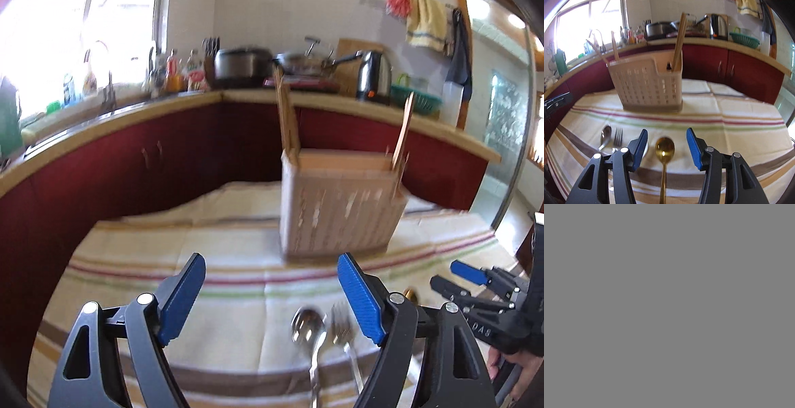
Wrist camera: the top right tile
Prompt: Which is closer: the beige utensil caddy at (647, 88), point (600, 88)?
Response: beige utensil caddy at (647, 88)

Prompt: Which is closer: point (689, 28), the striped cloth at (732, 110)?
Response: striped cloth at (732, 110)

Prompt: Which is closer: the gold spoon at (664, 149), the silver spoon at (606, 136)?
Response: gold spoon

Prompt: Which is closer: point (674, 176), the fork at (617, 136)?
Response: point (674, 176)

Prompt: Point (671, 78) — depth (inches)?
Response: 7.5

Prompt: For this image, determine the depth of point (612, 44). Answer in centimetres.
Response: 19.9

